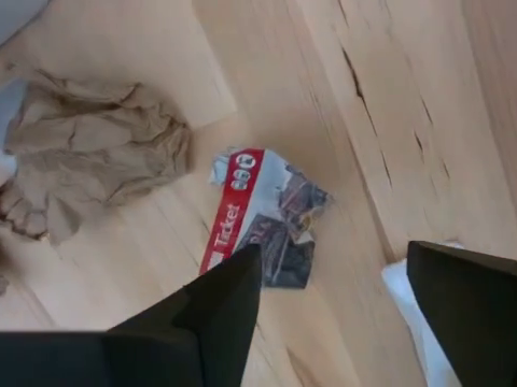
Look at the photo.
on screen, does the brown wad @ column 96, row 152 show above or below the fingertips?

above

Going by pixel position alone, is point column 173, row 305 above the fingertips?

no

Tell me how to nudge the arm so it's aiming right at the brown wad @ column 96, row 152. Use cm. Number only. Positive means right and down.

-10.8, -1.8

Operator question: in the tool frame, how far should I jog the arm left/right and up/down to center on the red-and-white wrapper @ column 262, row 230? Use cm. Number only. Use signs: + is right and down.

-3.0, 2.0

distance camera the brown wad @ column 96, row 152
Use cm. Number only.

16.4

